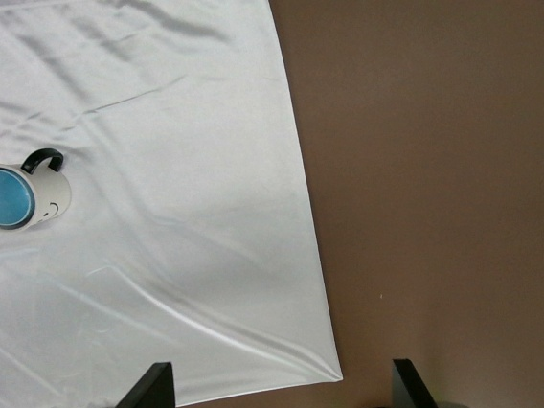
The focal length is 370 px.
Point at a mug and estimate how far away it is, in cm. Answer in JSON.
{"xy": [34, 193], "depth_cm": 50.0}
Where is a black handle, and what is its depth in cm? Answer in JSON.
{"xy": [31, 163], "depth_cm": 50.4}
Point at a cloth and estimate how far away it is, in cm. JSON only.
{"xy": [179, 259], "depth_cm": 61.6}
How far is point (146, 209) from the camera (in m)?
0.594
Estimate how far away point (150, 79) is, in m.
0.542
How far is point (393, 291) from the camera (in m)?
0.637
